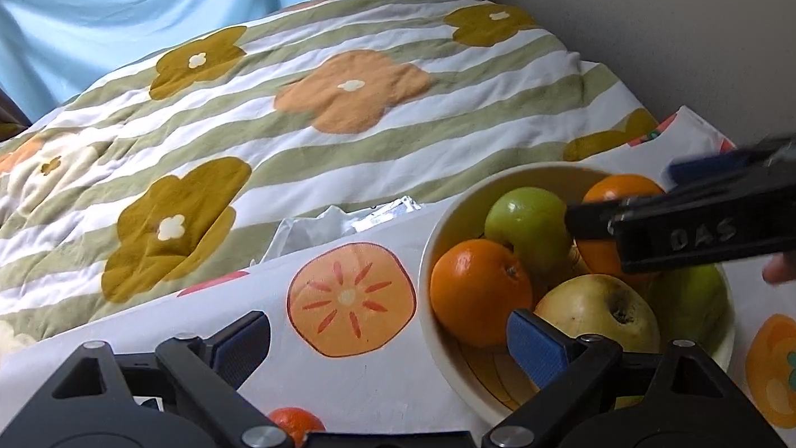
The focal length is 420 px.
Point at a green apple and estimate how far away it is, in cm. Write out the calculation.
Location: (528, 225)
Opposite edges: (499, 198), (568, 257)
Size in pixels = √((568 − 499)² + (257 − 198)²) = 91 px
Actual size ≈ 5.4 cm
Distance from the camera = focal length × actual size ÷ size in pixels = 420 × 5.4 ÷ 91 = 24.9 cm
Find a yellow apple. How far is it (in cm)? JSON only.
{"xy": [599, 310], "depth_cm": 17.2}
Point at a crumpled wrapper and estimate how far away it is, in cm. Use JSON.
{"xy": [333, 225], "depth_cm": 49.4}
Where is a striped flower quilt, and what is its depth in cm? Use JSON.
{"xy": [305, 101], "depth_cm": 75.1}
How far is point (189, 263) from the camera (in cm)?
53.6
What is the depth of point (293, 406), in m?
0.224
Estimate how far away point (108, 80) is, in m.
0.937
